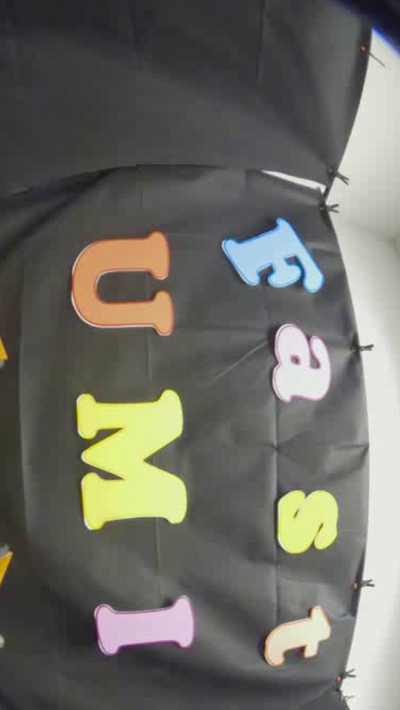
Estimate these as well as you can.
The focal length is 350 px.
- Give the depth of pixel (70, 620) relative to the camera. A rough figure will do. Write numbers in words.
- sixty-four centimetres
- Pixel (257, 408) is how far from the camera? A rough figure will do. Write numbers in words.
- ninety-six centimetres
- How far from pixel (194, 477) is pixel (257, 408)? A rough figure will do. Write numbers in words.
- twenty-eight centimetres
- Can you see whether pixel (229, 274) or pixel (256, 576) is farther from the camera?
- pixel (229, 274)
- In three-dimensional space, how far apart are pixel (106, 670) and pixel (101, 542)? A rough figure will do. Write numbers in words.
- forty-one centimetres
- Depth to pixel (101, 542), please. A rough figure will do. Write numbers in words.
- seventy-three centimetres
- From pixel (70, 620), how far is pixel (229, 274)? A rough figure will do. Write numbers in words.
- one hundred twelve centimetres
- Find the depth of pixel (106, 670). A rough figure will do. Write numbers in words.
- sixty-two centimetres
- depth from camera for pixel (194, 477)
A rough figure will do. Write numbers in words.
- eighty-six centimetres
